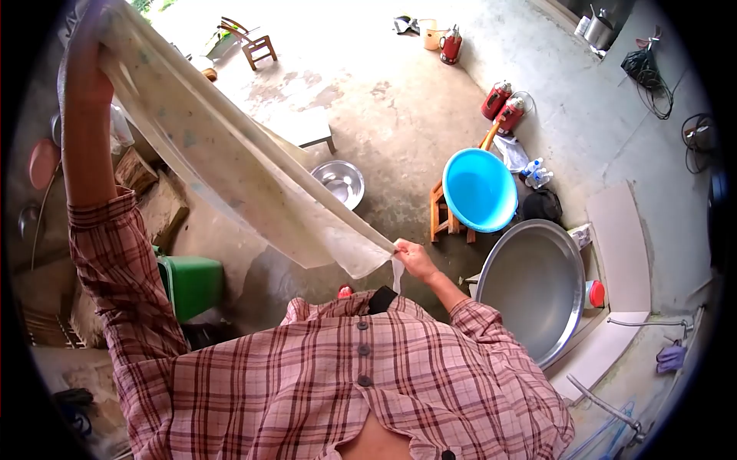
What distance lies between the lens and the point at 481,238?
4.200 feet

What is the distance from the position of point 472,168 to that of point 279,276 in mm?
1214

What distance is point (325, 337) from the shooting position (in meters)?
0.216

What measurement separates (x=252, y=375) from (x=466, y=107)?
2.079 m

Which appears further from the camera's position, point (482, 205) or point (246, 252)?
point (246, 252)

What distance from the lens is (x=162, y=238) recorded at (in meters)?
1.315

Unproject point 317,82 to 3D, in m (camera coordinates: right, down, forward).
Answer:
(-0.427, -1.156, 1.770)

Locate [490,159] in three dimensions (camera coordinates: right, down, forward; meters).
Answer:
(0.558, -0.257, 0.939)

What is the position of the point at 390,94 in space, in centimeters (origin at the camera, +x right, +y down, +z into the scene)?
(19.6, -98.2, 172.7)

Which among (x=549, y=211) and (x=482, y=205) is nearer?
(x=482, y=205)

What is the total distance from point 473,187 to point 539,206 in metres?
0.709

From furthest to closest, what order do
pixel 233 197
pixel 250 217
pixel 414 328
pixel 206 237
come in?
pixel 206 237 → pixel 250 217 → pixel 233 197 → pixel 414 328

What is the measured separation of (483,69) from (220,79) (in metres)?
2.773

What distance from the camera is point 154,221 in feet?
4.431

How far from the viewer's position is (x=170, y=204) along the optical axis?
1.378m

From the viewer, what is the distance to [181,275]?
87.3 centimetres

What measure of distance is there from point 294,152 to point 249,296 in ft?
4.030

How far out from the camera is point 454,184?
35.87 inches

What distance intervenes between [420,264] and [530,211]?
1.301 meters

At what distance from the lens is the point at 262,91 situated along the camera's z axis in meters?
1.818

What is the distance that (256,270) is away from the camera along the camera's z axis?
133.8 cm

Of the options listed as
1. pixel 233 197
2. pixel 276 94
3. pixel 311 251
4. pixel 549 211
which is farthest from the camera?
pixel 276 94

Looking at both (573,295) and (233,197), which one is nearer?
(233,197)
